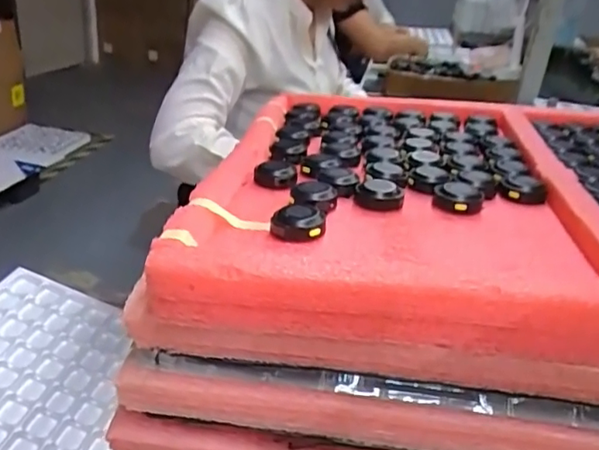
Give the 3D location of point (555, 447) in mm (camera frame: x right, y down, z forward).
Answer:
(120, 104, 264)

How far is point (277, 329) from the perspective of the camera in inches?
10.37

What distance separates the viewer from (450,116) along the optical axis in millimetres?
508

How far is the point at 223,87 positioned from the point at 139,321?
0.59 m

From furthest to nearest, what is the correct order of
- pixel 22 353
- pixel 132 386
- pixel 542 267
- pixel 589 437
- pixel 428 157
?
1. pixel 22 353
2. pixel 428 157
3. pixel 542 267
4. pixel 132 386
5. pixel 589 437

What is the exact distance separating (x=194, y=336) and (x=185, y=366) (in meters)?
0.03

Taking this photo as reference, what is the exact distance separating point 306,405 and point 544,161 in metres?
0.25

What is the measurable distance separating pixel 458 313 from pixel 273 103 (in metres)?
0.36

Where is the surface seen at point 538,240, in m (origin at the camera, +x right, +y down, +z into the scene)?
(0.143, 0.009, 0.337)

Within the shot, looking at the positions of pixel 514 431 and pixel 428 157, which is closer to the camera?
pixel 514 431

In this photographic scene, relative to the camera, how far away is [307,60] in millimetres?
1002

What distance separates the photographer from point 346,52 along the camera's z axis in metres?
1.92

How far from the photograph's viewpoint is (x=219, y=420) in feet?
0.96

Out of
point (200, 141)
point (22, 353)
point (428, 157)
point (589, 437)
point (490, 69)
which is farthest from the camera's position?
point (490, 69)

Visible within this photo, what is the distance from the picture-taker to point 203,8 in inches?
32.65

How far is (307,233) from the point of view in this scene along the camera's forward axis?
0.31 meters

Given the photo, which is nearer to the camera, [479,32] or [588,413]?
[588,413]

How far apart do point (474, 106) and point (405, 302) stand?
32.6 centimetres

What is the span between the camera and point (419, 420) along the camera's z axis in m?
0.27

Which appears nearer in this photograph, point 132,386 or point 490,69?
point 132,386

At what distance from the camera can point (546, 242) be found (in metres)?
0.33

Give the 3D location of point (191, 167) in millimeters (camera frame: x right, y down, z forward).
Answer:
(-147, -78, 770)

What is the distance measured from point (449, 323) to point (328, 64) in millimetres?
992
